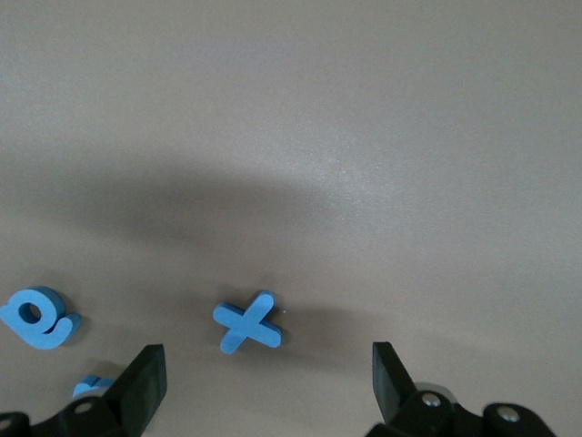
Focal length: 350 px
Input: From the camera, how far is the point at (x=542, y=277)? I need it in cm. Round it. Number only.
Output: 19
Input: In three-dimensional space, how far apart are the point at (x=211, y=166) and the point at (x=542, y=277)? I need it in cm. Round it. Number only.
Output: 18
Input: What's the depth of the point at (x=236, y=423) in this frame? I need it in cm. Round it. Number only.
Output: 19
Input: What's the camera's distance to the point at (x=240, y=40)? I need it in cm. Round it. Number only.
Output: 17
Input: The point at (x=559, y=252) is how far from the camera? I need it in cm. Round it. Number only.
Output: 19
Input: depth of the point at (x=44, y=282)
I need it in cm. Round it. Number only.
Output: 18
